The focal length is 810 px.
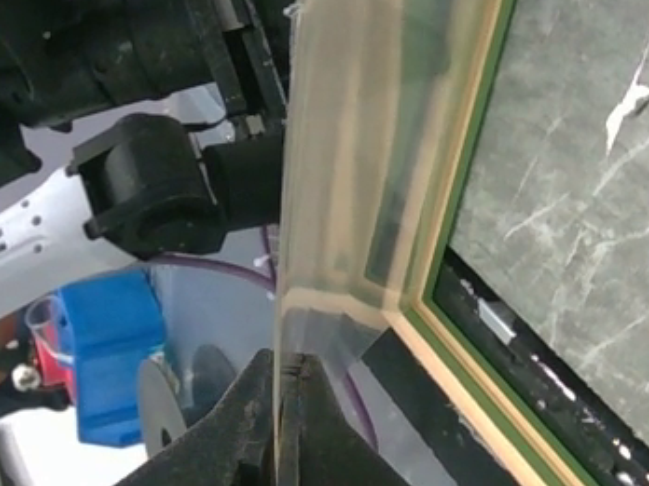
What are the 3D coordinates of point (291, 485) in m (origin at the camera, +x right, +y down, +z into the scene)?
(-0.003, 0.025, 0.084)

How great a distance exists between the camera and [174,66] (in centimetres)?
37.0

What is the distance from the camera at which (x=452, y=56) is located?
393mm

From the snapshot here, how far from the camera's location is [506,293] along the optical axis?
1.350 ft

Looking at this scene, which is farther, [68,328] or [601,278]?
[68,328]

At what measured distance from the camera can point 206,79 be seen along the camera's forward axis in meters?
0.378

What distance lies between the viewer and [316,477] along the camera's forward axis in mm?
85

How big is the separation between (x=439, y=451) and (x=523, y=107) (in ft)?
0.715

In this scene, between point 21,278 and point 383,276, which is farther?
point 21,278

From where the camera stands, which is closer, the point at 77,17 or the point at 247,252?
the point at 77,17

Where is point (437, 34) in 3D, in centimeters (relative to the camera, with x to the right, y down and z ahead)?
(5.4, -9.9, 38.9)

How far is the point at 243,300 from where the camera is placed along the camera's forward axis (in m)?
0.752

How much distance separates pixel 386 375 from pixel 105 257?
0.196 m

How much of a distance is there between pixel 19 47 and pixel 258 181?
0.222 meters

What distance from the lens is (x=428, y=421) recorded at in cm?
49.0

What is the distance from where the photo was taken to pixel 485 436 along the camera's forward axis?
418 mm

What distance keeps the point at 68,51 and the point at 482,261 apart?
22.8 centimetres

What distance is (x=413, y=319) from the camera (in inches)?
18.34

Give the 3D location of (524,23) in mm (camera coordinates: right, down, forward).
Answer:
(90, -99, 367)

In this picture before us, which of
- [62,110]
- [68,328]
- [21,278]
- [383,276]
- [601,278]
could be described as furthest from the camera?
[68,328]

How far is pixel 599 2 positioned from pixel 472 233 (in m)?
0.139

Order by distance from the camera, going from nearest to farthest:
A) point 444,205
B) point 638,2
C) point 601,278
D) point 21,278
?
point 638,2 < point 601,278 < point 444,205 < point 21,278

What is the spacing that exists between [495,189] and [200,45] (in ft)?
0.522
